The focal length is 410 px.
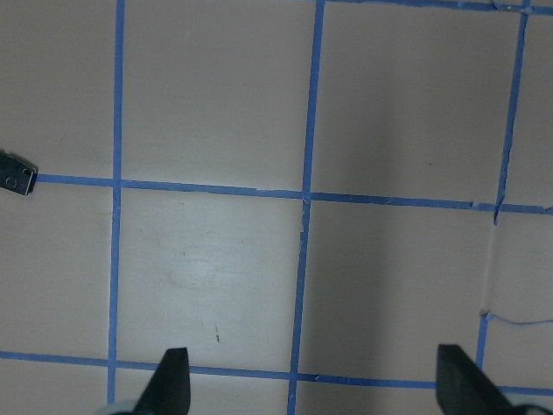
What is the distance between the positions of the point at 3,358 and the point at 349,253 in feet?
1.575

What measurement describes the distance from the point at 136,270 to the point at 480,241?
443 millimetres

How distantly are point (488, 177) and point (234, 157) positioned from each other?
1.049 feet

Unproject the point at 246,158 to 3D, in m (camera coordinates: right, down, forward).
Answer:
(-0.038, -0.061, 0.509)

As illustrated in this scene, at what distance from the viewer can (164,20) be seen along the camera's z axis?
1.618 feet

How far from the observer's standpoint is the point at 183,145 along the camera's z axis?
1.670 ft

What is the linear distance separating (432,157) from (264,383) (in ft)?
1.195

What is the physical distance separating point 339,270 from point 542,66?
353mm

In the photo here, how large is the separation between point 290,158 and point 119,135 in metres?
0.215

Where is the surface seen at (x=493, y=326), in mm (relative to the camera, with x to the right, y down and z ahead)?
(283, 154, 525)

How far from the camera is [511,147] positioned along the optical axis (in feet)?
1.646

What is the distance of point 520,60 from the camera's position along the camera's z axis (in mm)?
491

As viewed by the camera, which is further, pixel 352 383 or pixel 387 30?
pixel 352 383

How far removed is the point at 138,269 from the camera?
1.725 feet

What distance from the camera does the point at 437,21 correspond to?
0.488 meters

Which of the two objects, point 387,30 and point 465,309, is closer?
point 387,30

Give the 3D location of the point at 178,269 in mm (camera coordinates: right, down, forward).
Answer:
(-126, 80, 525)

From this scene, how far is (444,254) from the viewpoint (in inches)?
20.34

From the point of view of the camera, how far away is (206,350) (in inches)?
21.07

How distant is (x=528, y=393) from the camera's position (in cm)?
53.2
